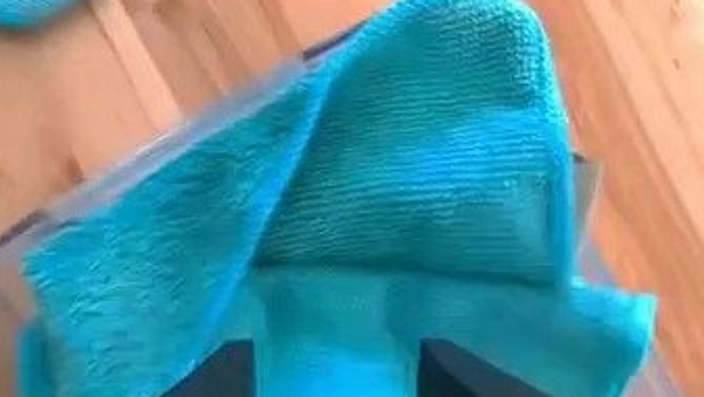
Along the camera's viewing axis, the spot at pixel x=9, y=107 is 248 mm out.
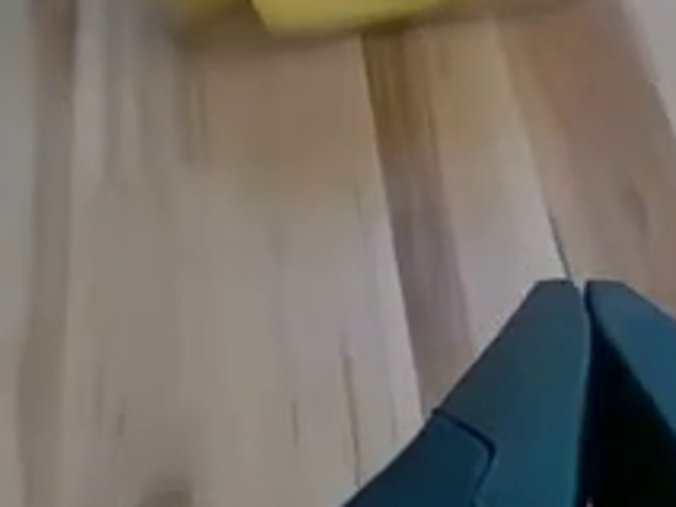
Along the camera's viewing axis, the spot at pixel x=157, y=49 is 331 mm out.
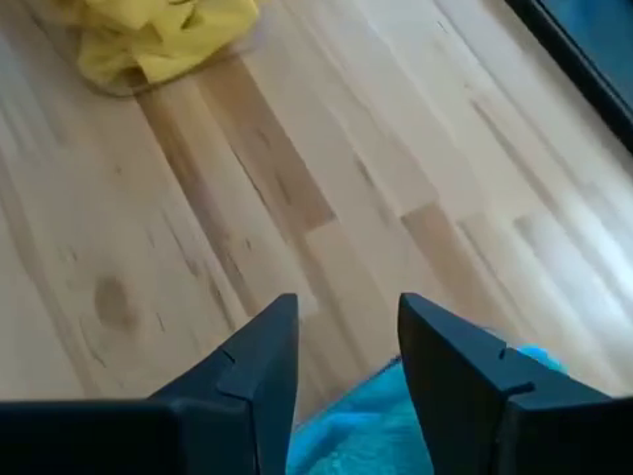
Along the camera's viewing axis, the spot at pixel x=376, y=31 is 393 mm out.
